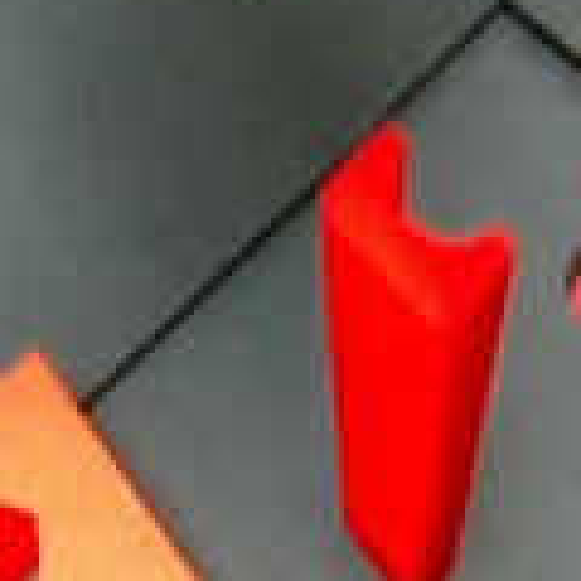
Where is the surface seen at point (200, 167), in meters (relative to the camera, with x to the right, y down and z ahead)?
(-0.037, -0.040, 0.327)

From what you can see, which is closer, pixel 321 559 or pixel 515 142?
pixel 321 559

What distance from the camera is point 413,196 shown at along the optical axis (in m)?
0.35

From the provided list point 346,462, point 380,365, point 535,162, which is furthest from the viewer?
point 535,162

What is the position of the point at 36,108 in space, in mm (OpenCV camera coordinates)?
(-96, -52, 297)

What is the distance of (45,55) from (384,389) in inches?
7.12

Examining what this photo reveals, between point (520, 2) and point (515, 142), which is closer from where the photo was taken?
point (515, 142)

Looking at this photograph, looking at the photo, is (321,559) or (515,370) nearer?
(321,559)

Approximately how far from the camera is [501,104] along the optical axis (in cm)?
37.3

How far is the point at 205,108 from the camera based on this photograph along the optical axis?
1.069 feet

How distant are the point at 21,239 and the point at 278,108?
0.376 feet

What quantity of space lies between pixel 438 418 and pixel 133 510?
0.11m

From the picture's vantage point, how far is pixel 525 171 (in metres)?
0.35

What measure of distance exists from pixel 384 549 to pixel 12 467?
4.85 inches

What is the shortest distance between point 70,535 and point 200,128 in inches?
5.44

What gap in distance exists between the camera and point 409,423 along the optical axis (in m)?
0.19

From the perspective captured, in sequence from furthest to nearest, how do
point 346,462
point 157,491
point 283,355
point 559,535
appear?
point 283,355
point 157,491
point 559,535
point 346,462

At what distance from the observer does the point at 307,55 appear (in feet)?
1.13

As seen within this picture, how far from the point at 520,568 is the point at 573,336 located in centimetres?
8.1

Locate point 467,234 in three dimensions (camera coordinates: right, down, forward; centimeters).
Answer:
(8.1, -1.9, 34.1)

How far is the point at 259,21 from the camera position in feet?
1.09

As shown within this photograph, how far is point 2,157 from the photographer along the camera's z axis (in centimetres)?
29.3

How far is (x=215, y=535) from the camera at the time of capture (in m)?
0.29
